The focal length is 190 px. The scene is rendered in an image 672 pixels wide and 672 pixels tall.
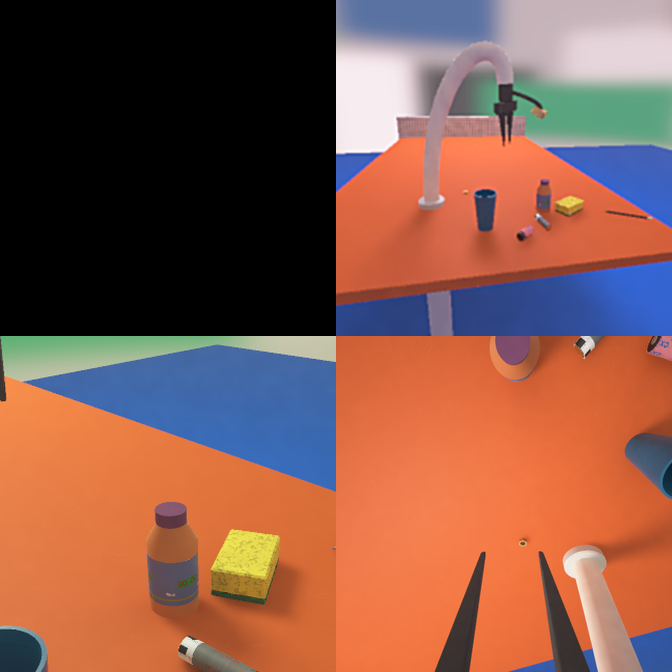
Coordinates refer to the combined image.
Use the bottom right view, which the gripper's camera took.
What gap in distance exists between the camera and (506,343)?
16.4 centimetres

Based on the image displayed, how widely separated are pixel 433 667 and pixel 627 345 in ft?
3.627

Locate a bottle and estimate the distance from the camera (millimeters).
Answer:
(515, 355), 168 millimeters

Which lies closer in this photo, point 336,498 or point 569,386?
point 569,386

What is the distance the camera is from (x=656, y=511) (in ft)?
1.139

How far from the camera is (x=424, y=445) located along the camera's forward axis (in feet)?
1.080

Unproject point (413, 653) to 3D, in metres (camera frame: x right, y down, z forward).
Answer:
(-0.335, 0.555, 0.737)

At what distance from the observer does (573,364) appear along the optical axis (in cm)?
25.1

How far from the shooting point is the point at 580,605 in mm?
509

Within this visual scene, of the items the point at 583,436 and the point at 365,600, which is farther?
the point at 365,600

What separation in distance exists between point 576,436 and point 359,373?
1.080 ft

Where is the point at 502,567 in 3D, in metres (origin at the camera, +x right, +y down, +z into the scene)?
(-0.002, 0.152, 0.462)

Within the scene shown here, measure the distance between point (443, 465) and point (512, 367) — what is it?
0.205 metres

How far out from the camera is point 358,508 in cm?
41.1

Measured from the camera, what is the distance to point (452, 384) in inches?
11.02

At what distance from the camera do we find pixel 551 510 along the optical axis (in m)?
0.368

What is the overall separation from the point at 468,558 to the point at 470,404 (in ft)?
1.058

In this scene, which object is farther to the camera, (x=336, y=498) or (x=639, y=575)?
(x=639, y=575)

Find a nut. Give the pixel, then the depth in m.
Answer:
(522, 543), 0.413 m
